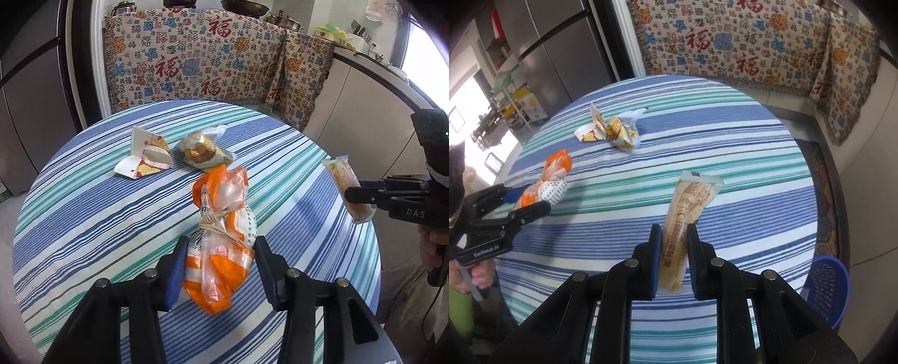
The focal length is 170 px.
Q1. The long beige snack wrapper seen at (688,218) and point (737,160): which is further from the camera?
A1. Point (737,160).

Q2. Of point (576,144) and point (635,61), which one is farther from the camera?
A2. Point (635,61).

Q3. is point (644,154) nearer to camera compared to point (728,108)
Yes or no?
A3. Yes.

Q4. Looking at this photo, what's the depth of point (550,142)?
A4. 328 millimeters, roughly.

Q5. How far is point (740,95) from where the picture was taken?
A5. Roughly 318 millimeters.

